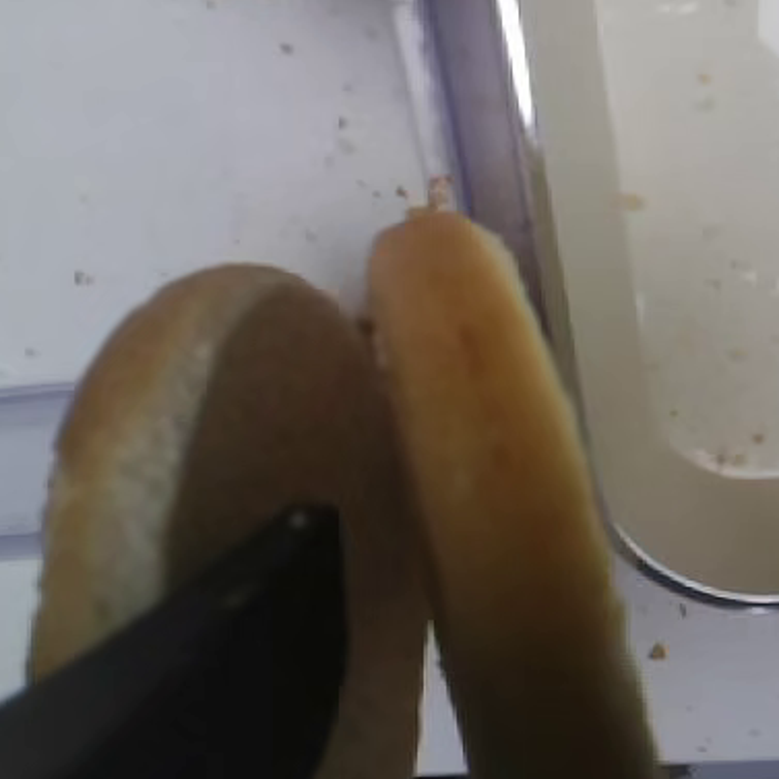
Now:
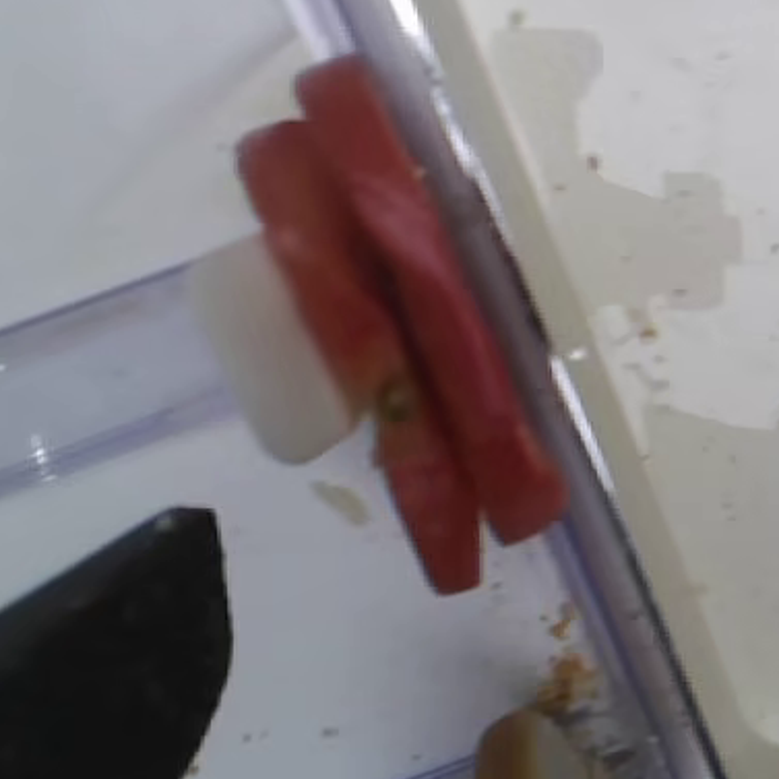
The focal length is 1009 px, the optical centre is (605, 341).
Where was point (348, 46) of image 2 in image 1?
out of view
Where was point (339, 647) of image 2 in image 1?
[122, 153]
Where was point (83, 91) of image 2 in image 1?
out of view
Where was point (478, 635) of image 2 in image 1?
[318, 189]
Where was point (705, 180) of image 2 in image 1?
out of view
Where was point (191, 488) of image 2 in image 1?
out of view
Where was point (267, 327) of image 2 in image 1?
out of view
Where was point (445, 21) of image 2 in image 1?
out of view
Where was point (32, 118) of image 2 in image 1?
out of view
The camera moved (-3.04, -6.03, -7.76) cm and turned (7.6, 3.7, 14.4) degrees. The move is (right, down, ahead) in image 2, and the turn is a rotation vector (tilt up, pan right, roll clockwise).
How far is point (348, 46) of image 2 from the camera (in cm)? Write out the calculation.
Same point in image 1: out of view, so can't triangulate
Estimated depth ≈ 20.8 cm
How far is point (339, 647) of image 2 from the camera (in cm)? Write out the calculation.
Same point in image 1: (122, 153)
Lens distortion: small
Without the rotation = (122, 153) rotated by (-7.6, -3.7, -14.4) degrees = (28, 420)
Parallax in x = 28 − 339 = -311 px
Pixels from centre = 28 − 605 = -577 px
Depth = (focal length × move right − pixels from centre × move ahead) / parallax = (1009 × (-3.04) − (-577) × (-7.76)) / (-311) = (-3067.36 − 4477.52) / (-311) = -7544.88 / (-311) = 24.3 cm
